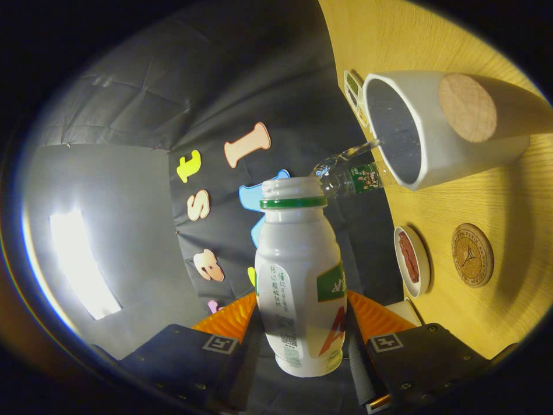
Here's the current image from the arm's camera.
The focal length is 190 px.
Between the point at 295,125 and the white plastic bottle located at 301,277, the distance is 84.0cm.
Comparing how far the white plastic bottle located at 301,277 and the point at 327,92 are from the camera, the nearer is the white plastic bottle located at 301,277.
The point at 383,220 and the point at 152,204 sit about 155.2cm from each other.
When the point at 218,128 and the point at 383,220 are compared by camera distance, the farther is the point at 218,128.
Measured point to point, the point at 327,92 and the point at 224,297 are 136.2cm apart.
